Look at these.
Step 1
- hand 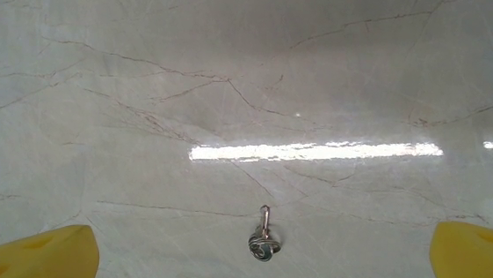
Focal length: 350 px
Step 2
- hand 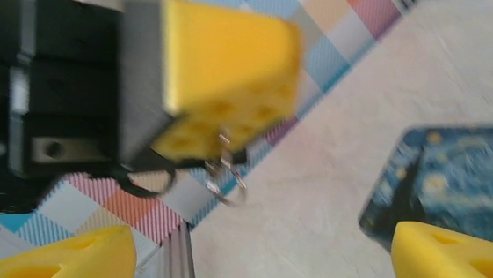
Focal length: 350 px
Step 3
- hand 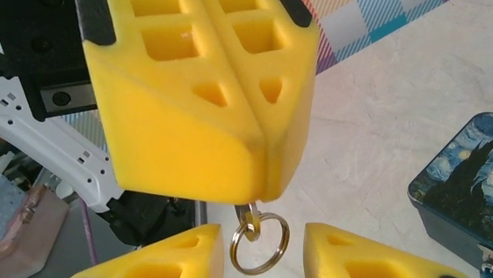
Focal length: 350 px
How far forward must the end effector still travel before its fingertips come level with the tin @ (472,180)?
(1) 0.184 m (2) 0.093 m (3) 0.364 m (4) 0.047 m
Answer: (1) 0.184 m
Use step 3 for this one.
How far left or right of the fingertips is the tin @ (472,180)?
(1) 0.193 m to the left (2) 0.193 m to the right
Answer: (2) 0.193 m to the right
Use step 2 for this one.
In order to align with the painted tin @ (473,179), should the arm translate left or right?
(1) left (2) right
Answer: (2) right
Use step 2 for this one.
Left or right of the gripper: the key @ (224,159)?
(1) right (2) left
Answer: (2) left
